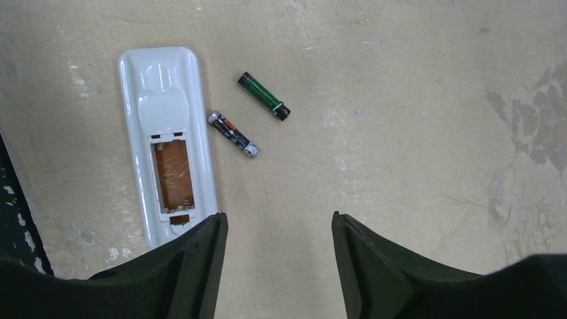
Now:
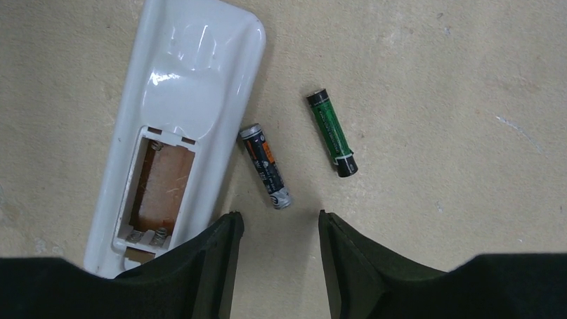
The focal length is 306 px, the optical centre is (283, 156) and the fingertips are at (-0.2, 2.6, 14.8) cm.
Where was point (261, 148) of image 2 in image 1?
[224, 123]
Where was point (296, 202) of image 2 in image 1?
[263, 150]
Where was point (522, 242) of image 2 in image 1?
[425, 114]
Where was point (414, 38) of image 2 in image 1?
[286, 18]
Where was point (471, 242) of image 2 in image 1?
[392, 128]
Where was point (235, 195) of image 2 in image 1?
[223, 163]
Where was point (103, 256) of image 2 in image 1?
[157, 229]
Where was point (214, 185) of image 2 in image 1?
[207, 160]
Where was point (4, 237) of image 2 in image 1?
[89, 255]
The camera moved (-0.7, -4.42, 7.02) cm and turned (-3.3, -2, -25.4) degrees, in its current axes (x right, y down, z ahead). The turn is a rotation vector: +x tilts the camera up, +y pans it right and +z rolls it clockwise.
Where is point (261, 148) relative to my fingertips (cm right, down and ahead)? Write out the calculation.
Match in image 1: (224, 123)
Lens distortion: small
Without the rotation = (224, 123) rotated by (3.3, 2, 25.4) degrees = (258, 86)
Parallax in y = 86 - 148 = -62 px
Pixels from centre = 86 - 156 = -70 px
Depth = (focal length · move down - pixels from centre · move ahead) / parallax = (306 · (-4.42) - (-70) · 7.02) / (-62) = (-1352.52 - (-491.4)) / (-62) = -861.12 / (-62) = 13.9 cm
Right of the camera = (x - centre x) · depth / focal length = (261 - 283) · 13.9 / 306 = -1.0 cm
Down from the camera = (y - centre y) · depth / focal length = (148 - 156) · 13.9 / 306 = -0.4 cm
Offset = (right, down, depth) - fingertips = (-1.0, -0.4, 13.9) - (-0.2, 2.6, 14.8) = (-0.8, -3.0, -0.9) cm
Between the fingers? no
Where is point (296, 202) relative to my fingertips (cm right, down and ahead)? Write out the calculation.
Match in image 1: (263, 150)
Lens distortion: small
Without the rotation = (263, 150) rotated by (3.3, 2, 25.4) degrees = (282, 127)
Parallax in y = 127 - 202 = -75 px
Pixels from centre = 127 - 156 = -29 px
Depth = (focal length · move down - pixels from centre · move ahead) / parallax = (306 · (-4.42) - (-29) · 7.02) / (-75) = (-1352.52 - (-203.58)) / (-75) = -1148.94 / (-75) = 15.3 cm
Right of the camera = (x - centre x) · depth / focal length = (296 - 283) · 15.3 / 306 = 0.7 cm
Down from the camera = (y - centre y) · depth / focal length = (202 - 156) · 15.3 / 306 = 2.3 cm
Offset = (right, down, depth) - fingertips = (0.7, 2.3, 15.3) - (-0.2, 2.6, 14.8) = (0.9, -0.3, 0.5) cm
Between the fingers? maybe
